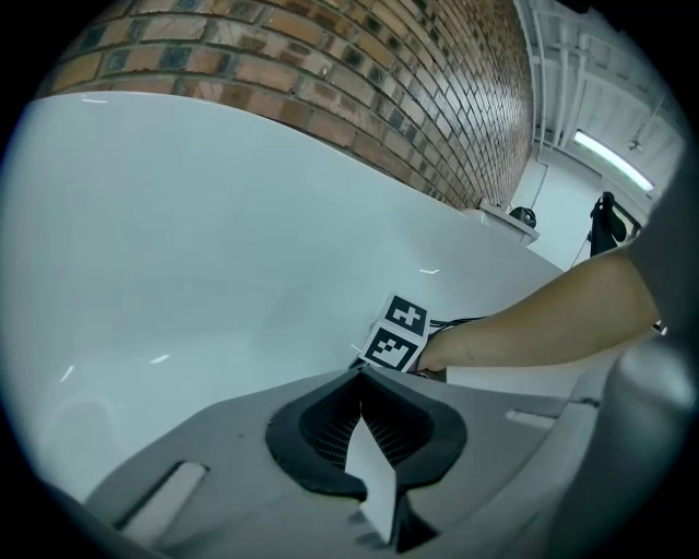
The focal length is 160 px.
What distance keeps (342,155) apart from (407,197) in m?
0.168

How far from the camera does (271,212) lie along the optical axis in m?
0.236

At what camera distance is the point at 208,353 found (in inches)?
8.87

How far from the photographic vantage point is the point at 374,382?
83 mm

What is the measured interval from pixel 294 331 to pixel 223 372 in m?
0.163

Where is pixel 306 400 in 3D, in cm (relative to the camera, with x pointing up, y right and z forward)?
(-5.5, -2.0, 6.2)

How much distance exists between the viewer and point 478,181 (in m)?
0.813

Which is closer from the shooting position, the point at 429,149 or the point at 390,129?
the point at 390,129

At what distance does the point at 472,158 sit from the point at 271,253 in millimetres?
1012

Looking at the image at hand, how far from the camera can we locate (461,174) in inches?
25.43

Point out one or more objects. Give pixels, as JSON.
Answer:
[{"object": "lit strip light", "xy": [612, 158]}]

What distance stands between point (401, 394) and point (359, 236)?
32.0 cm

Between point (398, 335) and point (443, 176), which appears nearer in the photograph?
point (398, 335)

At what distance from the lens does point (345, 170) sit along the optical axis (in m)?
0.277

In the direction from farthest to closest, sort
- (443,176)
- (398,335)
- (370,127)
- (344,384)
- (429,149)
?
(443,176), (429,149), (370,127), (398,335), (344,384)

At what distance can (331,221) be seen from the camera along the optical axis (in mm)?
306

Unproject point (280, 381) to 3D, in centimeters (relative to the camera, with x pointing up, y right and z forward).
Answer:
(-20.8, -14.3, 28.4)

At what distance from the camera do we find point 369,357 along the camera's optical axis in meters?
0.184
